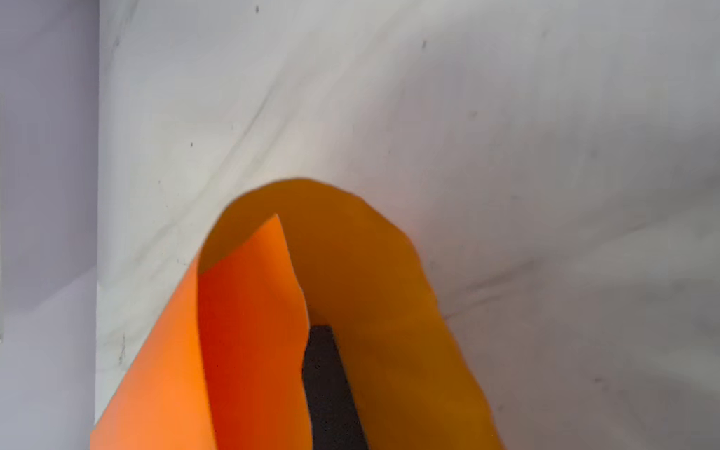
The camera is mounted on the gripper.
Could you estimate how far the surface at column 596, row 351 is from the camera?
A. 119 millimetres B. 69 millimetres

A

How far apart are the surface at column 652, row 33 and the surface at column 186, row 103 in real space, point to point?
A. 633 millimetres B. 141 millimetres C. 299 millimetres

C

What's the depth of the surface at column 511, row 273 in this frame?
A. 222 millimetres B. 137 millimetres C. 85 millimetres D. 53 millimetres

B

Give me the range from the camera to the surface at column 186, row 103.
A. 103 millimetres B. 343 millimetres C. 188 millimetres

B

